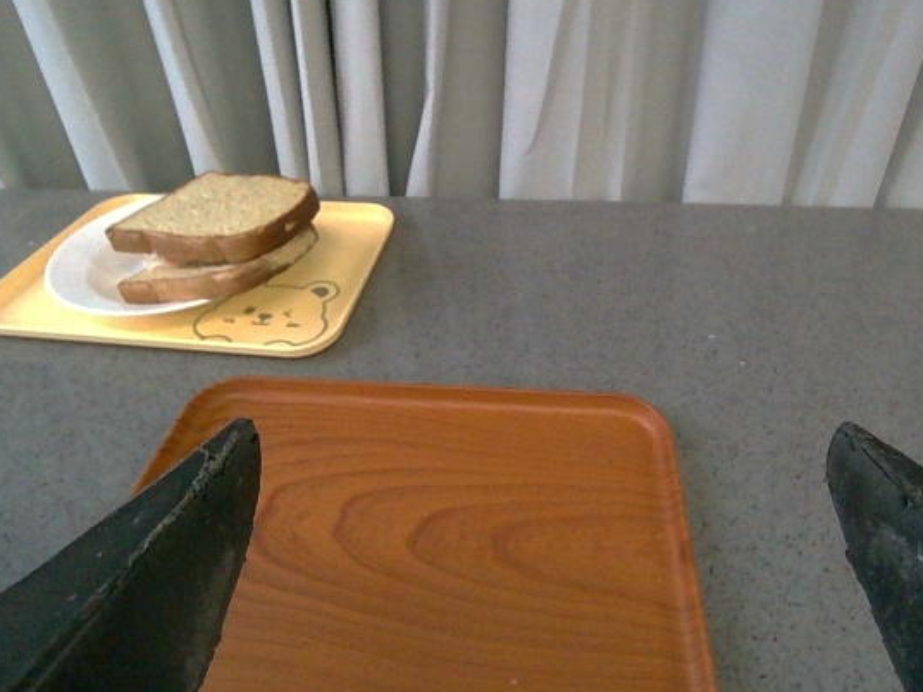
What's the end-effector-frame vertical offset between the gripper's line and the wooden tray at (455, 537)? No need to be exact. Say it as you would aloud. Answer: Twenty-three centimetres down.
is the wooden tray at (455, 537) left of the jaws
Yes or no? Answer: Yes.
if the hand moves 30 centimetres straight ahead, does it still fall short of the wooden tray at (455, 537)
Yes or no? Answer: No.
